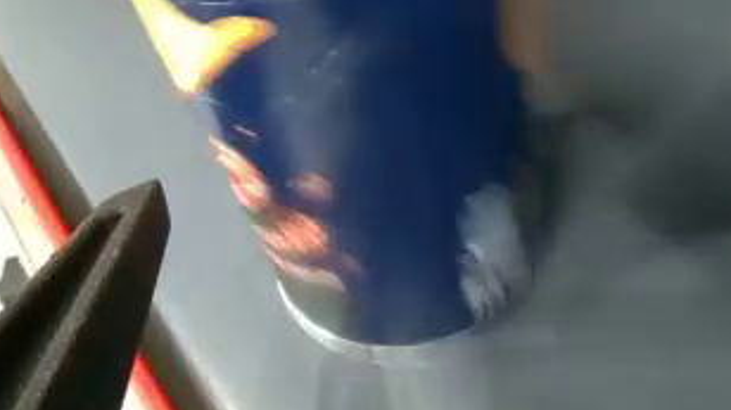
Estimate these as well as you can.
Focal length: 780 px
Does the camera see pixel column 267, row 58 at a greater distance than pixel column 670, row 328? (yes/no) no
Depth estimate for pixel column 670, row 13, please. 9.6 inches
I'm checking: pixel column 658, row 81 further than 4.7 inches from the camera? (yes/no) yes
